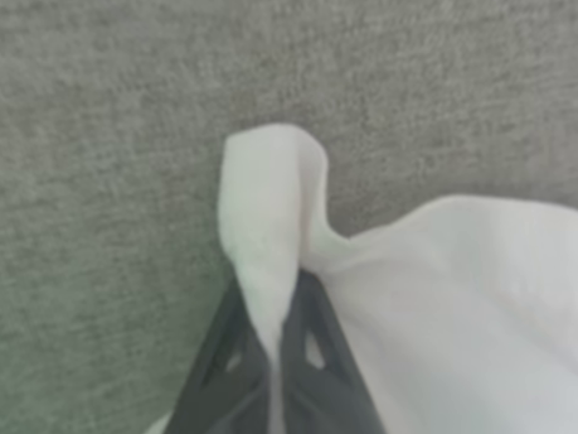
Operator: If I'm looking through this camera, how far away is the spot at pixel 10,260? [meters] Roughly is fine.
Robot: The camera is 0.08 m from the spot at pixel 10,260.
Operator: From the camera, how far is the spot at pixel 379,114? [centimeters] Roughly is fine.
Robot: Roughly 9 cm.
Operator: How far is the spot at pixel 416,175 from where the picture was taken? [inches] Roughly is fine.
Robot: The camera is 4 in from the spot at pixel 416,175.
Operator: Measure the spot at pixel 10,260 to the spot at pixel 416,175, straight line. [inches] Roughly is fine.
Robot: About 2 in apart.
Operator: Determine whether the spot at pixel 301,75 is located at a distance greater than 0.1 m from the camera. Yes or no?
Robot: no
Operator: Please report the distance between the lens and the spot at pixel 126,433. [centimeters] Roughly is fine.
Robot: It's 9 cm away.
